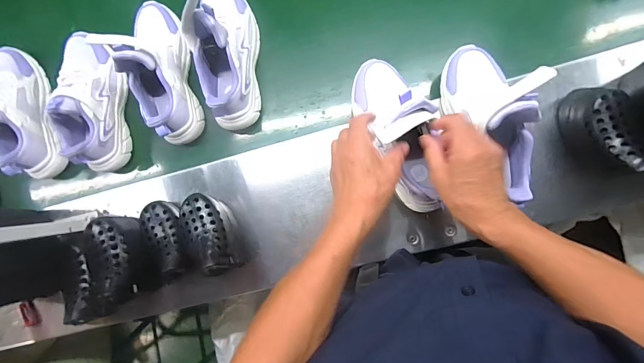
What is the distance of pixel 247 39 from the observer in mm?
577

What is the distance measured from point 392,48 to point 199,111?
14.10 inches

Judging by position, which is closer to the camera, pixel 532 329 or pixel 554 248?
pixel 532 329

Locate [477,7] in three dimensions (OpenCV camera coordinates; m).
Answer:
(0.260, -0.291, 0.601)

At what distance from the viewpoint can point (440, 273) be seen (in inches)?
13.89

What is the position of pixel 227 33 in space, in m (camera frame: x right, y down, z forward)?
(-0.146, -0.226, 0.531)

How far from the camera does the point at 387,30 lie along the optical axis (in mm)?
620

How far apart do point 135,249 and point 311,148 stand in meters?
0.338

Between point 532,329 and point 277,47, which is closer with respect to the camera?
point 532,329

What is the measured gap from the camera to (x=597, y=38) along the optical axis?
0.589m

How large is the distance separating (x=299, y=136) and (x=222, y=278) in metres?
0.278

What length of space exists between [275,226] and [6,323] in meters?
0.560

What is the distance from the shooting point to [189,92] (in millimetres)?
603

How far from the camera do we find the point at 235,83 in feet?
1.772

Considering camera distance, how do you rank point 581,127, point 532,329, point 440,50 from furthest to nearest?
point 440,50
point 581,127
point 532,329

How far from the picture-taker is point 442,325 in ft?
0.933

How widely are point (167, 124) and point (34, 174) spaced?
0.286 metres

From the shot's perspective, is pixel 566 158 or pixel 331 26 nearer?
pixel 566 158

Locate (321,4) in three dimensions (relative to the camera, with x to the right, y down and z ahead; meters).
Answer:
(-0.002, -0.311, 0.618)

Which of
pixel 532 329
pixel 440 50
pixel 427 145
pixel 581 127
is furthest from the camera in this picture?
pixel 440 50

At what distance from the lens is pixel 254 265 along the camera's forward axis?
0.591 meters

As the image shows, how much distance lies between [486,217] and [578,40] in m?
0.422

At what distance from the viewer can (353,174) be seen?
1.313 feet
